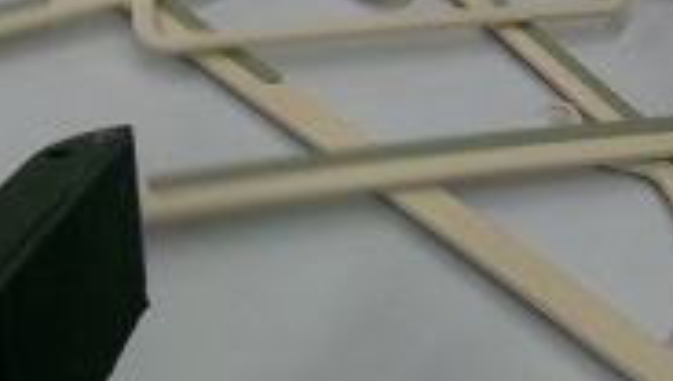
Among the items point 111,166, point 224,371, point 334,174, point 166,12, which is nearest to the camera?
point 111,166

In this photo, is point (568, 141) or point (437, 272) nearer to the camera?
point (437, 272)

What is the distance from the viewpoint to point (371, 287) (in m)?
0.20

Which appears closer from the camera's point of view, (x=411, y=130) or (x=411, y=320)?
(x=411, y=320)

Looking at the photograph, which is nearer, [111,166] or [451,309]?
[111,166]

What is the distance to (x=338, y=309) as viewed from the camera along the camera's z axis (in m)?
0.19

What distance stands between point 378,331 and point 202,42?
0.328ft

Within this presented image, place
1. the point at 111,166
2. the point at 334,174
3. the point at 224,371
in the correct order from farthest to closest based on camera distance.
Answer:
the point at 334,174 > the point at 224,371 > the point at 111,166

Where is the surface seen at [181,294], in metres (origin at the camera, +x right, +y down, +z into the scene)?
(-0.037, 0.024, 0.192)

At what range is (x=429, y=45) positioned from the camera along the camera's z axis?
24.3 centimetres

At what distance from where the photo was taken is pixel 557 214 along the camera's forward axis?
8.32 inches

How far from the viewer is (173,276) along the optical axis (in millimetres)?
195

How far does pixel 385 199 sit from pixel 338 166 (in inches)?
0.61

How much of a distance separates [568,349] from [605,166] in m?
0.06

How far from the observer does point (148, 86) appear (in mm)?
228

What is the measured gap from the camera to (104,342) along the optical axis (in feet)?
0.29

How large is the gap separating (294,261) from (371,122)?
0.162 ft

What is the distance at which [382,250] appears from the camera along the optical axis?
0.20 m

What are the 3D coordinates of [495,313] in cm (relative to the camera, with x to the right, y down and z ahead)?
(3.9, 2.9, 19.4)

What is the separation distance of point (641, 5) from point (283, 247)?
0.500 feet

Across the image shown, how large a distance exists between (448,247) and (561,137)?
50mm

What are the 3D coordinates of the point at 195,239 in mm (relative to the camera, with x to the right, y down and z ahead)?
(-35, 12, 201)

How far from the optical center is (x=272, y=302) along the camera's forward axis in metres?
0.19
